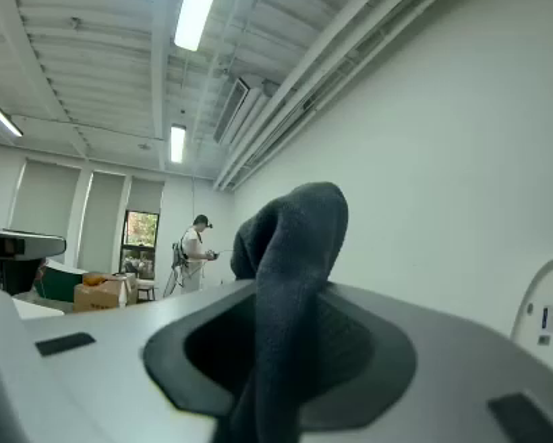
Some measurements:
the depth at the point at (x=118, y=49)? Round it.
around 1.2m
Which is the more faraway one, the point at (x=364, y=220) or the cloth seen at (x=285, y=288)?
the point at (x=364, y=220)
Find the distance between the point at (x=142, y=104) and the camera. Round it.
around 2.0m
